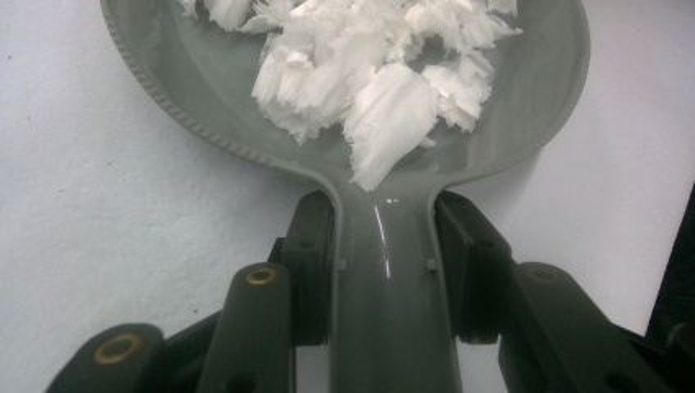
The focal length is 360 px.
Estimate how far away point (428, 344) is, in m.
0.073
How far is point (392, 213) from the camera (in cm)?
9.3
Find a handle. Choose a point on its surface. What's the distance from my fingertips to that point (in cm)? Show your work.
Where the fingertips would meet: pixel (378, 220), depth ≈ 11.4 cm
Handle: pixel (392, 336), depth ≈ 7.4 cm
Forward = object depth - fingertip depth = 7.4 - 11.4 = -4.0 cm
Right of the fingertips ≈ 0.0 cm
Down from the fingertips ≈ 2.2 cm
Straight-line distance = √(forward² + right² + down²) = √((-4.0)² + 0.0² + 2.2²) = 4.6 cm
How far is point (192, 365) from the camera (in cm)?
6.1
